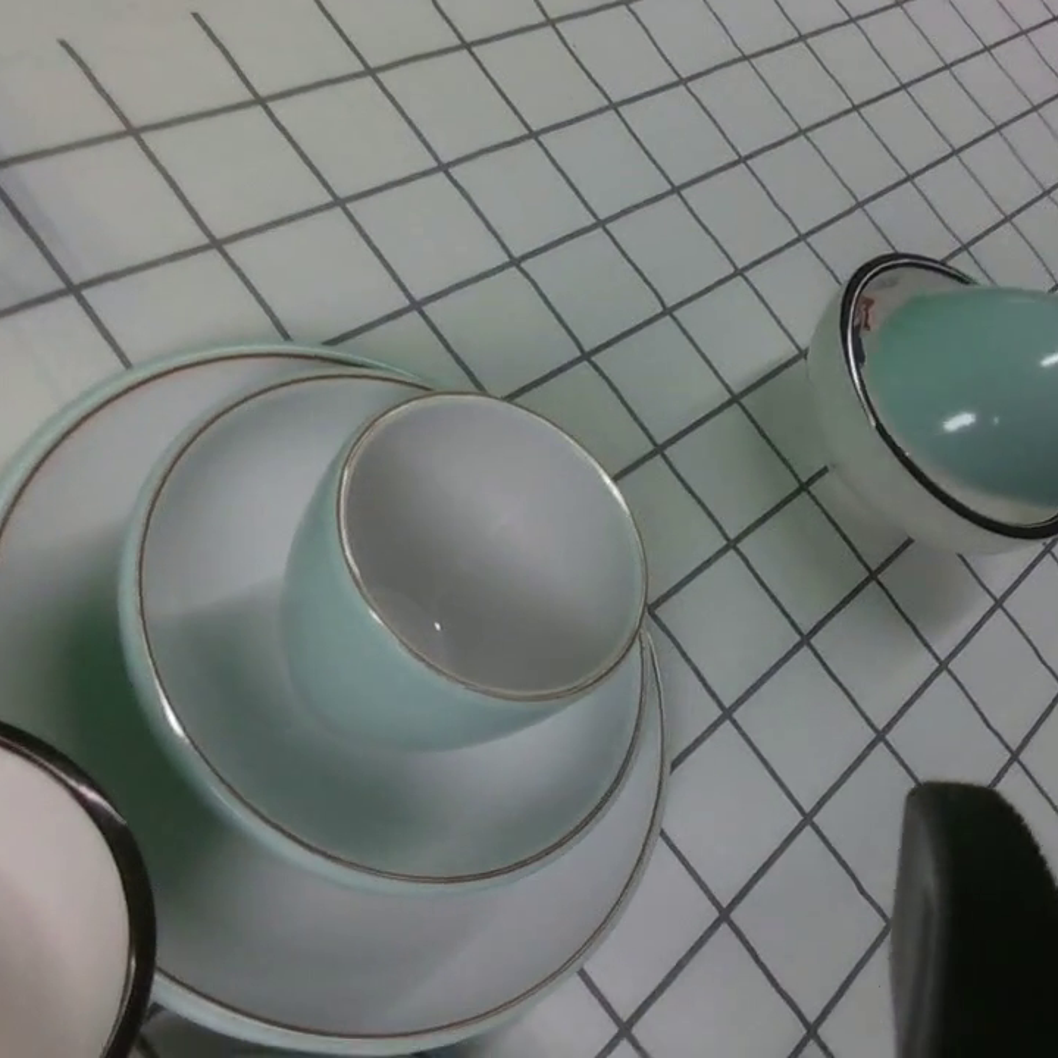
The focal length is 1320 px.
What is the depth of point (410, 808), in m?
0.313
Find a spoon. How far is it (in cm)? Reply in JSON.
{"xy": [1030, 398], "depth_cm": 21.9}
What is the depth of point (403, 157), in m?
0.432
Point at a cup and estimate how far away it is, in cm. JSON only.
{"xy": [469, 567], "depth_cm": 32.0}
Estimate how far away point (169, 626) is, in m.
0.284
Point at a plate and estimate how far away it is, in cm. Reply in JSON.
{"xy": [391, 817], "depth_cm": 31.0}
